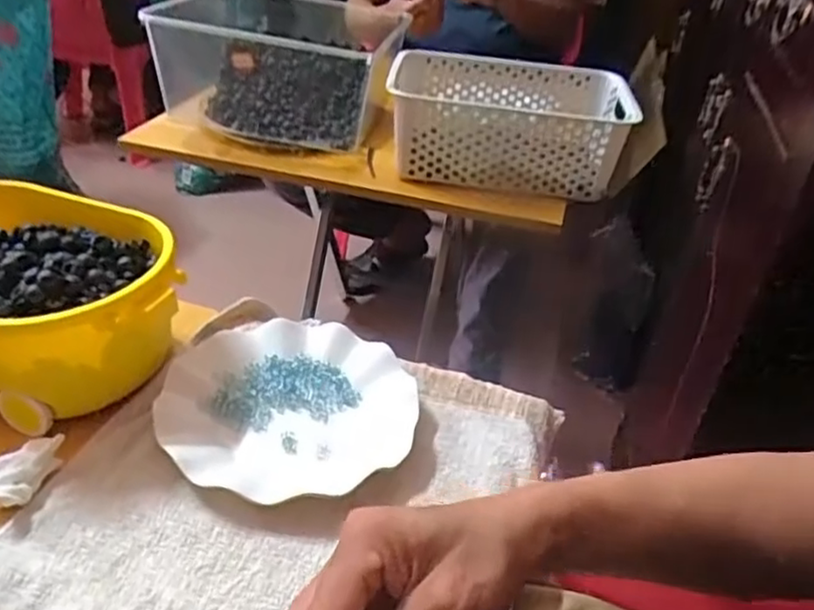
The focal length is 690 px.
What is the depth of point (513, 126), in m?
0.886
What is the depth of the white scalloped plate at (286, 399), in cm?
51.8
